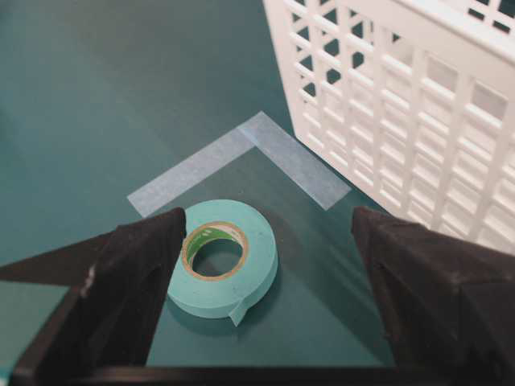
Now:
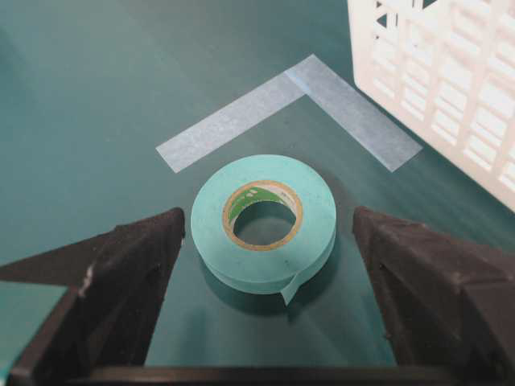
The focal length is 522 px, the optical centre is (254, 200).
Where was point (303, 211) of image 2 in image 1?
[249, 247]
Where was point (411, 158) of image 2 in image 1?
[342, 198]
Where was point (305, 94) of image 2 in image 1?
[254, 146]
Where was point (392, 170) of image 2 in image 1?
[326, 209]
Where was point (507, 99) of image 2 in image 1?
[399, 151]
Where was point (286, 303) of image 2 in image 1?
[236, 325]
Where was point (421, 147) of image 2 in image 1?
[350, 188]
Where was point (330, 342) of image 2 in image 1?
[272, 356]
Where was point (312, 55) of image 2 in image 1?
[261, 112]
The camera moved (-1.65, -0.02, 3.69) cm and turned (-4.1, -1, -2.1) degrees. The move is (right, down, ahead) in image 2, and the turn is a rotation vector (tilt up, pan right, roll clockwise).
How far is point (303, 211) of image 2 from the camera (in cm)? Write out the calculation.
Match in image 1: (249, 247)
Lens distortion: small
Without the rotation = (249, 247) rotated by (4.1, 1, 2.1) degrees = (257, 209)
Parallax in x = 257 - 303 = -46 px
Pixels from centre = 257 - 254 = 3 px
Depth = (focal length * move right - pixels from centre * move ahead) / parallax = (522 * (-1.65) - 3 * 3.69) / (-46) = (-861.3 - 11.07) / (-46) = -872.37 / (-46) = 19.0 cm
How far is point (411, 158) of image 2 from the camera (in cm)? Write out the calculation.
Match in image 1: (342, 198)
Lens distortion: small
Without the rotation = (342, 198) rotated by (4.1, 1, 2.1) degrees = (352, 164)
Parallax in x = 352 - 411 = -59 px
Pixels from centre = 352 - 254 = 98 px
Depth = (focal length * move right - pixels from centre * move ahead) / parallax = (522 * (-1.65) - 98 * 3.69) / (-59) = (-861.3 - 361.62) / (-59) = -1222.92 / (-59) = 20.7 cm
